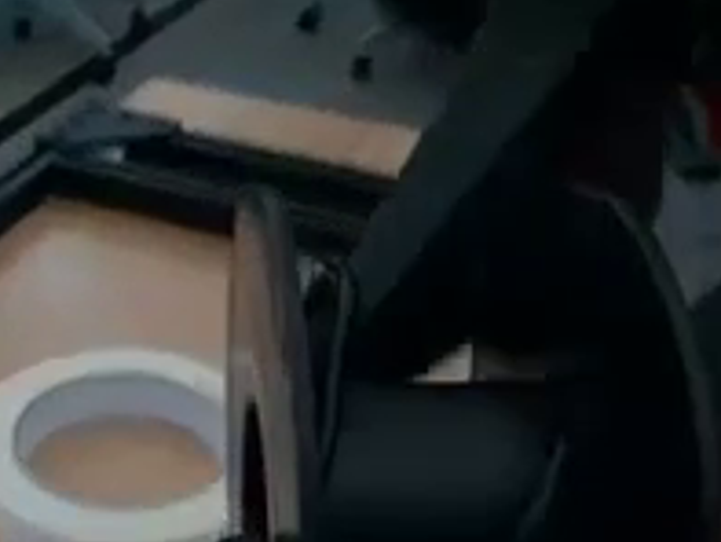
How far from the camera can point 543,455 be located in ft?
0.41

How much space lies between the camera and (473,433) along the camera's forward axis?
0.13 meters

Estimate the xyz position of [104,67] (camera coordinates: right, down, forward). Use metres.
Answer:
(-0.650, -0.508, 2.995)

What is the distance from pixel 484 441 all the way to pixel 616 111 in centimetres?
5.6

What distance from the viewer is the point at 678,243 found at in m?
0.60

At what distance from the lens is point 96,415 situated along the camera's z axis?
1.458ft

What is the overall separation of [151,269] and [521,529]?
0.45m

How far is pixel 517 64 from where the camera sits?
0.15 m

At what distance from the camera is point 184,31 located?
10.584ft

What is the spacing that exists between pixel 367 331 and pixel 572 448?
0.087 feet

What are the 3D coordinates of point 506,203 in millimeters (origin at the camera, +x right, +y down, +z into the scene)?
(17, -8, 149)

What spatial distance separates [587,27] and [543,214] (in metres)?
0.02

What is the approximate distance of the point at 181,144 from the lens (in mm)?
635

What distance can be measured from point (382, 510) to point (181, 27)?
127.61 inches

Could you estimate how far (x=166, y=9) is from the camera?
333.3cm

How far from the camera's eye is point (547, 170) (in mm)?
155

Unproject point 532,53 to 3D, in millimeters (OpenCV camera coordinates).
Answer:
(20, -26, 154)
